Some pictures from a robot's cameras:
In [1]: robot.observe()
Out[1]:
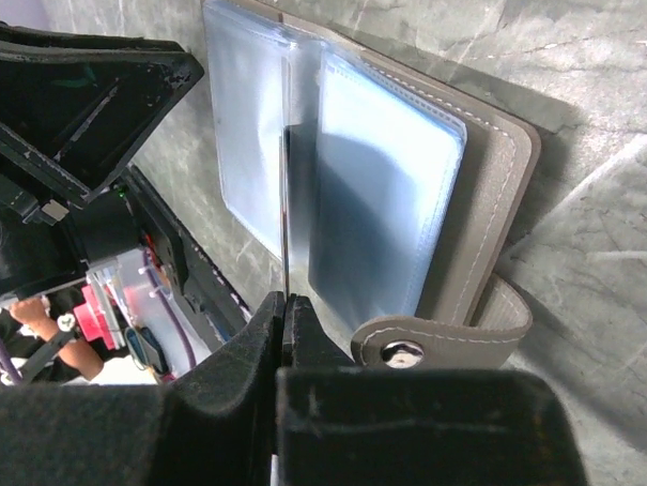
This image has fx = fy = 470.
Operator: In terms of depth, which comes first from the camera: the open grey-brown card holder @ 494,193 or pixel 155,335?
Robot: The open grey-brown card holder @ 494,193
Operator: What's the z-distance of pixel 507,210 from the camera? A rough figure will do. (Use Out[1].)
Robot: ~11 cm
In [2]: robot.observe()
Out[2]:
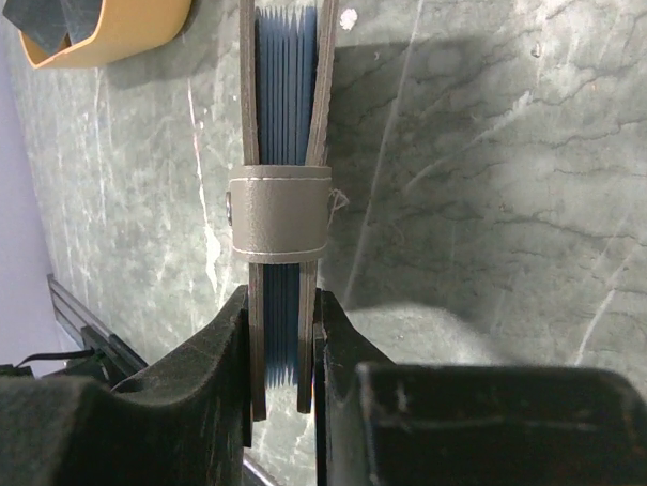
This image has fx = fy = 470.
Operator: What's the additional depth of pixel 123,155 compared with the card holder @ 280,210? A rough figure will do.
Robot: ~23 cm
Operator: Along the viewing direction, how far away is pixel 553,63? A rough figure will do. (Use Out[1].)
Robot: ~10 cm
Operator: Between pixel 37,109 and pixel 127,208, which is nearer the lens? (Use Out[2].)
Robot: Pixel 127,208
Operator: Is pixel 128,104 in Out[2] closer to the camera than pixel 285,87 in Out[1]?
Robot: Nope
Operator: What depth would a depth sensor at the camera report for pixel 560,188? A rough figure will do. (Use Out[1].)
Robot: ~10 cm
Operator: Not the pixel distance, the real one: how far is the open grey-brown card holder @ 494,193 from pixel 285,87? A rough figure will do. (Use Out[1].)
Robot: ~8 cm
